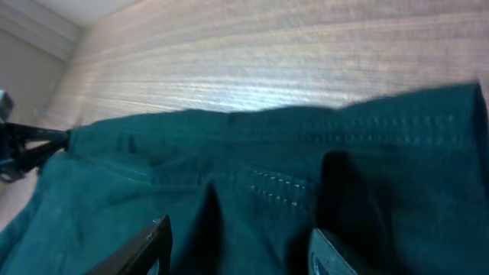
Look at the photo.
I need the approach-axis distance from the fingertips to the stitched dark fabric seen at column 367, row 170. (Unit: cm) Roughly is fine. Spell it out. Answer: Two centimetres.
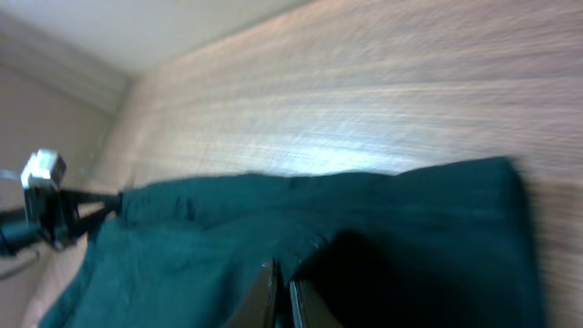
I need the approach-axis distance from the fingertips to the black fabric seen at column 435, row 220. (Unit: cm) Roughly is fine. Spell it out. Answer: Four centimetres.
